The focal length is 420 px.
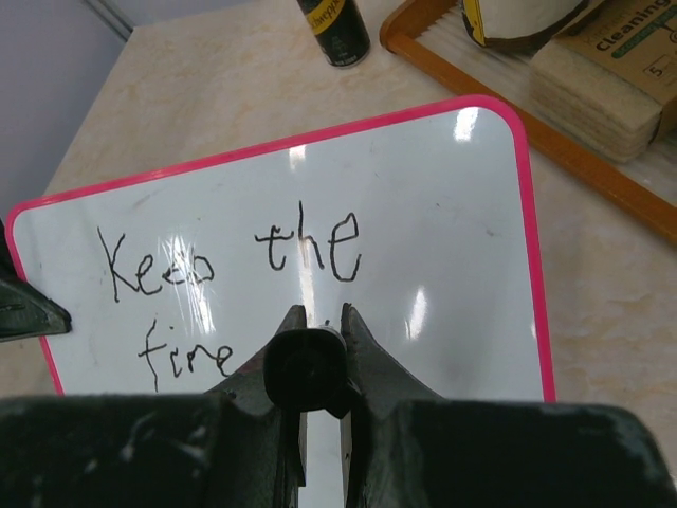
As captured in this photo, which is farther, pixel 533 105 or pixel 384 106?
pixel 384 106

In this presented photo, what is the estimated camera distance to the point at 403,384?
0.266ft

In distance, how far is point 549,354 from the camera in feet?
0.70

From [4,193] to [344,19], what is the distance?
2.059ft

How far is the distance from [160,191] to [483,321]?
0.673 ft

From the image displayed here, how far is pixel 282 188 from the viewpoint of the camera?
235 mm

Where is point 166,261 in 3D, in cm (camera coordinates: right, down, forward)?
(-11.1, 0.3, 26.7)

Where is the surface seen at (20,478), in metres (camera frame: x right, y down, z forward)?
(-0.024, 0.016, 0.031)

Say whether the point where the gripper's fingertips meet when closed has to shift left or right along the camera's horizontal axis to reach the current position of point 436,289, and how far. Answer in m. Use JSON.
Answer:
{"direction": "right", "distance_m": 0.055}

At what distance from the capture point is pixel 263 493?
59 mm

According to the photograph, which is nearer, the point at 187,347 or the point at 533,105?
the point at 187,347

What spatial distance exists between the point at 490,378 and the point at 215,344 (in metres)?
0.17

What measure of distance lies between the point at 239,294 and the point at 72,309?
5.36 inches

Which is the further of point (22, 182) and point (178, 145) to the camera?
point (22, 182)

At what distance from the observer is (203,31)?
675 mm

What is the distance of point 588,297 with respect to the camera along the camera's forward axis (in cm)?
30.1

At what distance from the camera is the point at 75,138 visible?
715 millimetres

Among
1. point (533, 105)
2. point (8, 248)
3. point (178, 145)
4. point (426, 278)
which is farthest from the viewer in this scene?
point (178, 145)

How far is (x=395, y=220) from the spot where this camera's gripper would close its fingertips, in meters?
0.09

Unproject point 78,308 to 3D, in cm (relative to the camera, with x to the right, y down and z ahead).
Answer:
(-18.6, 3.6, 29.4)

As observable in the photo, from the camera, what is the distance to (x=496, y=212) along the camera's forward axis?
0.20 metres

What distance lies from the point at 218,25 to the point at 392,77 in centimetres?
36.7

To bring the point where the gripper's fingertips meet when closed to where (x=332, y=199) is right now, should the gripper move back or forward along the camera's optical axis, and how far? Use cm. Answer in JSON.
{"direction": "forward", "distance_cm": 7.9}

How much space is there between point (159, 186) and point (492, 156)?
0.640 feet

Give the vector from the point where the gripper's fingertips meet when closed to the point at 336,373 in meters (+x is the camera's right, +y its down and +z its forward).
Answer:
(0.003, 0.001, -0.072)

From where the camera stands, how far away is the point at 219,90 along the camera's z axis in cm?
59.1

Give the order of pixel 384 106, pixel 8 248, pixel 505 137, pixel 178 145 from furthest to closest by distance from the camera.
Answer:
pixel 178 145, pixel 384 106, pixel 8 248, pixel 505 137
